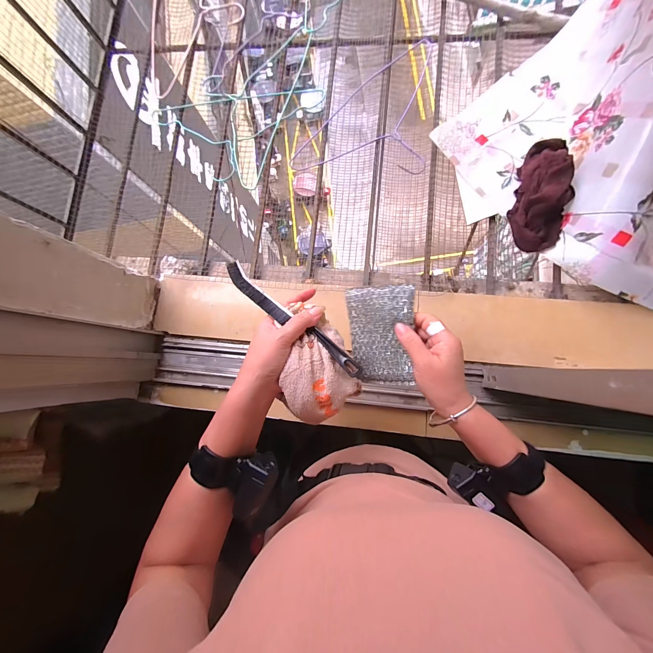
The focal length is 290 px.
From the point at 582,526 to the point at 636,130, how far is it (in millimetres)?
514

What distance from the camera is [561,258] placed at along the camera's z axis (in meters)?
0.472

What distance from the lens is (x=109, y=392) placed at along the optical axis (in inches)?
18.20

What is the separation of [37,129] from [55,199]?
0.127m

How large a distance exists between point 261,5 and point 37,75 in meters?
0.476

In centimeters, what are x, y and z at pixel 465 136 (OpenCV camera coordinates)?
(25.7, -35.2, 53.1)

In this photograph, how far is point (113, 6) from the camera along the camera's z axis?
0.668 metres

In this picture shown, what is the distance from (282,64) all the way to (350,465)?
798 mm

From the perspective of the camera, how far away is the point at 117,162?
26.97 inches

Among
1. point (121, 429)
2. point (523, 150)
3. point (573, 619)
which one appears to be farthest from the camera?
point (121, 429)

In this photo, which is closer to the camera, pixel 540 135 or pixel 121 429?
pixel 540 135

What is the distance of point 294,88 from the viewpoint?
612mm

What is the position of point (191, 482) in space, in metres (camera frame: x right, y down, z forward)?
(-0.141, 0.163, 0.301)

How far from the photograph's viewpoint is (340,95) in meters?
0.601

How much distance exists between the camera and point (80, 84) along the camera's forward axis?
0.607 m

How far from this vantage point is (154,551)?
0.289 meters

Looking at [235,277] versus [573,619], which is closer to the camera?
[573,619]

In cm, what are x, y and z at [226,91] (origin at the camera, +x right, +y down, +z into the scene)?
(-21.4, -50.4, 61.7)

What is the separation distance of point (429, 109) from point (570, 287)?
1.398ft

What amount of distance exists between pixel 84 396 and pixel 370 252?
520 millimetres

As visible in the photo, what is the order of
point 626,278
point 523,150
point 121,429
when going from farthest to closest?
point 121,429 → point 523,150 → point 626,278

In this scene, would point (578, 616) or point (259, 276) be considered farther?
point (259, 276)

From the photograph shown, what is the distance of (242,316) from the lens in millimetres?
536
